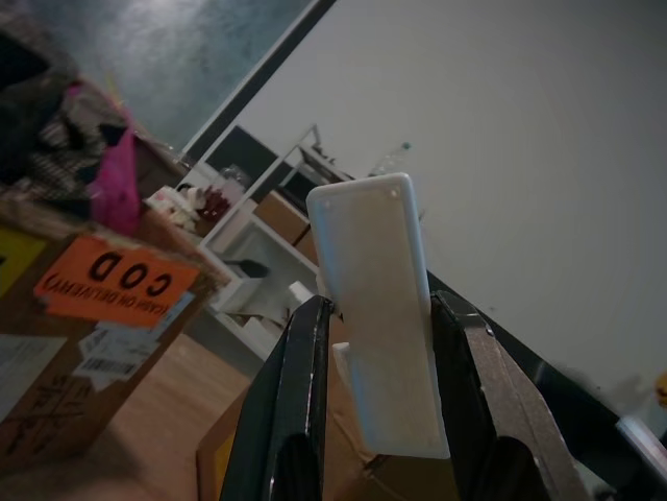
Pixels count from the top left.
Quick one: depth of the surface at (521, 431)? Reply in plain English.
The camera is separated from the surface at (521, 431) by 6.4 cm.

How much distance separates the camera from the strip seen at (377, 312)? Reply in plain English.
Along the camera's viewing axis, the strip seen at (377, 312) is 11.0 cm out.

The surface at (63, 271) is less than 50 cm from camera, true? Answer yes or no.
Yes.

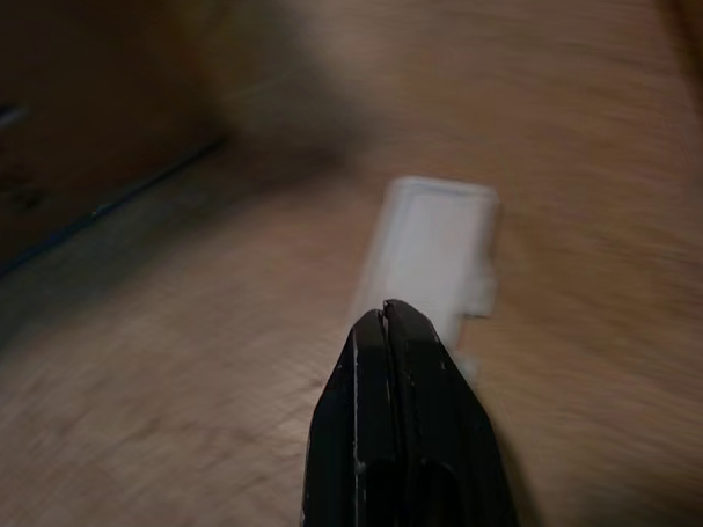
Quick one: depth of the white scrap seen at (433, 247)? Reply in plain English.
The camera is separated from the white scrap seen at (433, 247) by 12.0 cm.

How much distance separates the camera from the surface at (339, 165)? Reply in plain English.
Along the camera's viewing axis, the surface at (339, 165) is 13.7 cm out.

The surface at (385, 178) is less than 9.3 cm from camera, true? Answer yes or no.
No.

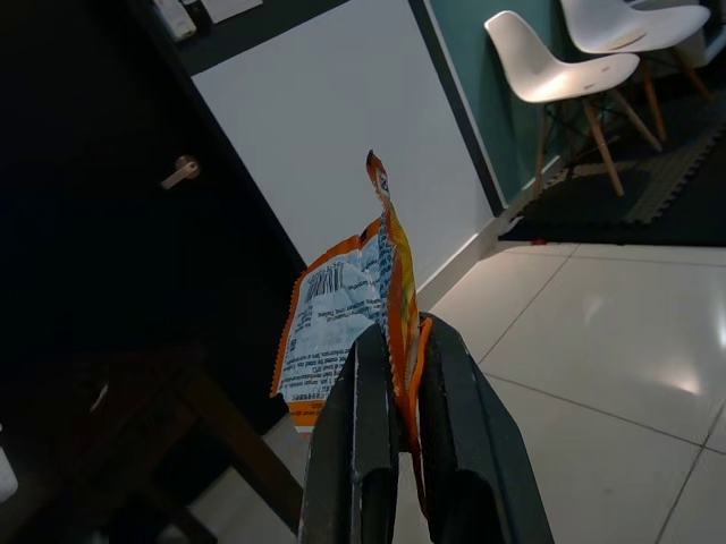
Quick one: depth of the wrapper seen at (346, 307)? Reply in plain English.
The camera is separated from the wrapper seen at (346, 307) by 13.7 cm.

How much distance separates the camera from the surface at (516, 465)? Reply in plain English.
Along the camera's viewing axis, the surface at (516, 465) is 7.0 cm out.

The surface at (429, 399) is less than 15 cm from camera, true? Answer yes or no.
Yes.

